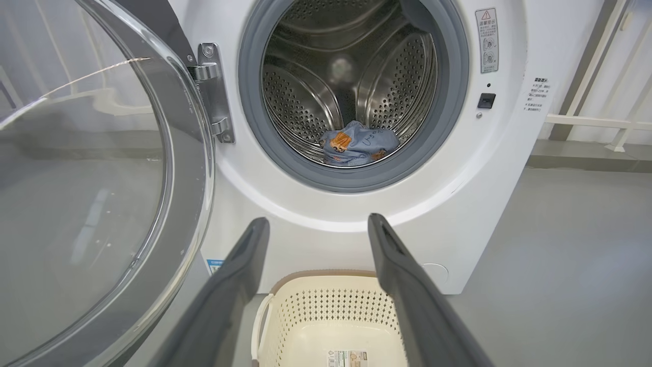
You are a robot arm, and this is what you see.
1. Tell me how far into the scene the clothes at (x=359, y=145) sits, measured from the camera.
Around 51.6 cm.
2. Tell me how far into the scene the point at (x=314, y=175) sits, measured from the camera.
Around 43.6 cm.
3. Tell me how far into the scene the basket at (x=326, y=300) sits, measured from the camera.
Around 51.5 cm.
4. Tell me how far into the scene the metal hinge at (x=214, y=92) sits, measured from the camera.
Around 35.1 cm.
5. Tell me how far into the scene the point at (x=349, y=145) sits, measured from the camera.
Around 51.2 cm.
